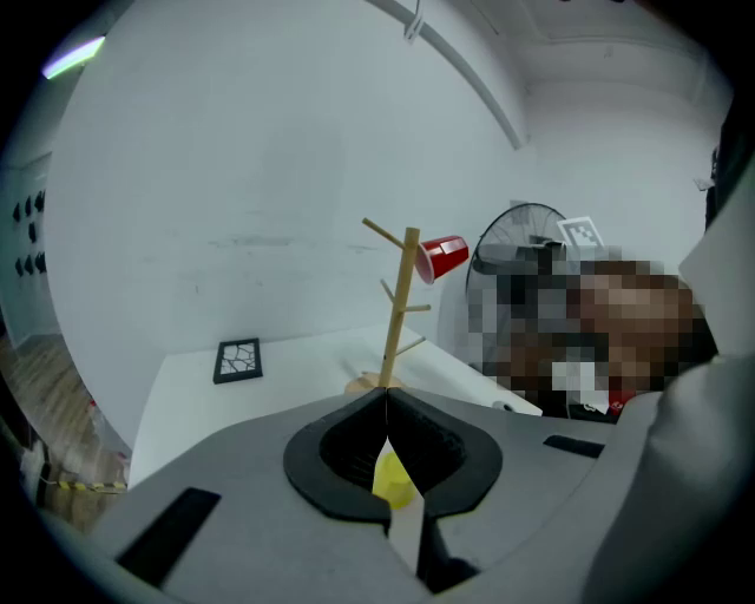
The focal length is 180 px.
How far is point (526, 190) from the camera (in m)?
1.151
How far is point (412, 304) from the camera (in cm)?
79.9
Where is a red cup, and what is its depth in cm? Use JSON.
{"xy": [441, 255], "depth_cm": 25.2}
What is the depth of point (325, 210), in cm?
45.4
